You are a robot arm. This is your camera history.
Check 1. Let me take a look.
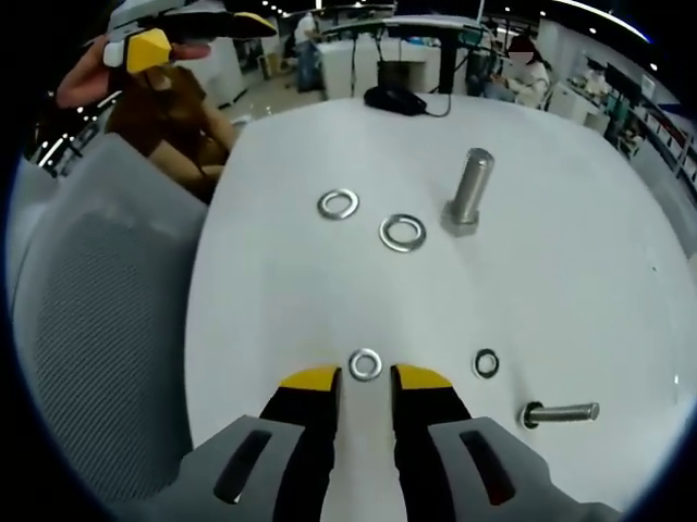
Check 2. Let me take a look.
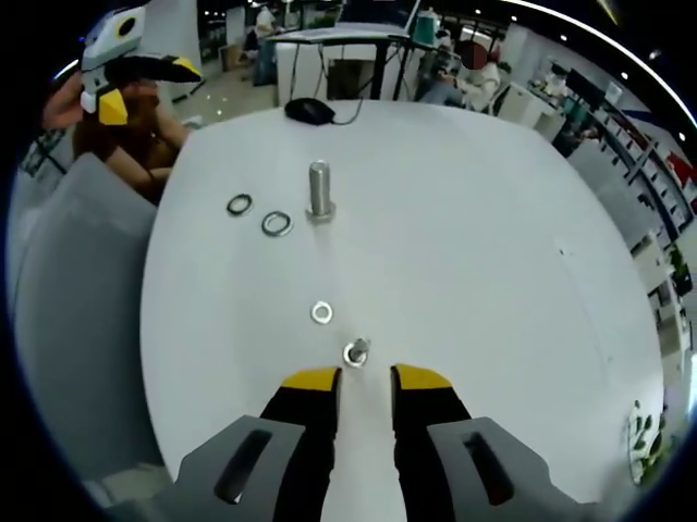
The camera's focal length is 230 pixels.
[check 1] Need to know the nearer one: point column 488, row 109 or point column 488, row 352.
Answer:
Point column 488, row 352.
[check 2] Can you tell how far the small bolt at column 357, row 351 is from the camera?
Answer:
18.0 centimeters.
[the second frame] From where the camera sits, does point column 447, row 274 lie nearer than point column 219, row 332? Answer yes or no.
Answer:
No.
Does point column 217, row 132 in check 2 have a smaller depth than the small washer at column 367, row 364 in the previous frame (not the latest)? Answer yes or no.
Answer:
No.
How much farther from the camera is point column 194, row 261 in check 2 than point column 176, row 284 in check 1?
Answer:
2.9 centimeters.
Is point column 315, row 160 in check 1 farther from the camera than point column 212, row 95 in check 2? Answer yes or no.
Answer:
No.
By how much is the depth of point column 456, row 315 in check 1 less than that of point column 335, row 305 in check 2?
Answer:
6.8 centimeters.
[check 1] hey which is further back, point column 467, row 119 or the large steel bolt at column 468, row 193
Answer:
Point column 467, row 119.
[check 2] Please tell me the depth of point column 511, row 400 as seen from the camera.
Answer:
16.5 centimeters.
